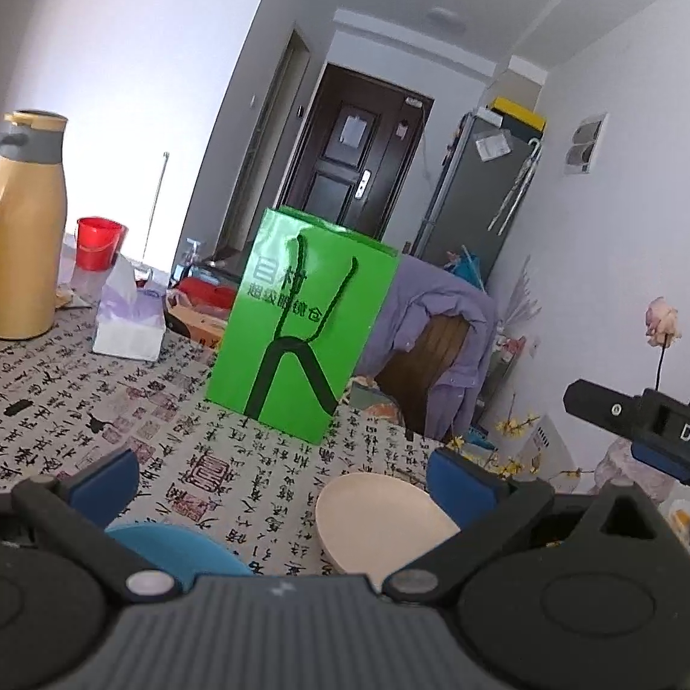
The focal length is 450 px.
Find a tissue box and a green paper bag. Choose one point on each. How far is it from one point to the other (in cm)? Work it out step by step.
Tissue box: pixel (130, 327), depth ≈ 63.4 cm
Green paper bag: pixel (314, 286), depth ≈ 55.7 cm
Difference in the image plane ≈ 26.7 cm
Depth difference = 63.4 − 55.7 = 7.7 cm
Total distance = √(difference in the image plane² + depth difference²) = √(26.7² + 7.7²) = 27.8 cm
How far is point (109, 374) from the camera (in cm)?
60.6
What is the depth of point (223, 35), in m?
2.39
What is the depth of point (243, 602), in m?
0.05
